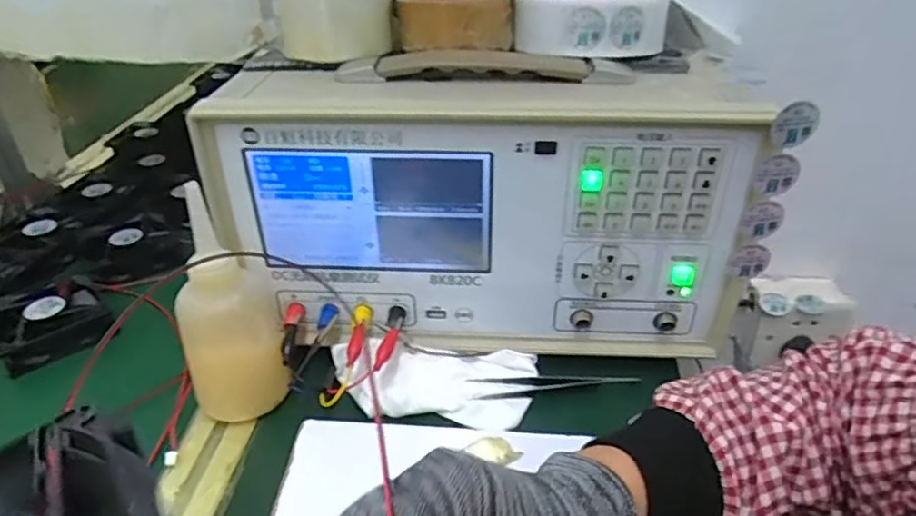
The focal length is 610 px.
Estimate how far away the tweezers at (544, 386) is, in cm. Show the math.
Edge pixels: (485, 384), (639, 378)
Physical size across the line of sight ≈ 10.8 cm
Size in pixels = √((639 - 485)² + (384 - 378)²) = 154 px
Depth = focal length × physical size / size in pixels = 610 × 10.8 / 154 = 42.8 cm
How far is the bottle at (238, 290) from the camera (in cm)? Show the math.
Edge pixels: (194, 181), (254, 419)
Physical size across the line of sight ≈ 15.9 cm
Size in pixels = √((254 - 194)² + (419 - 181)²) = 245 px
Depth = focal length × physical size / size in pixels = 610 × 15.9 / 245 = 39.6 cm
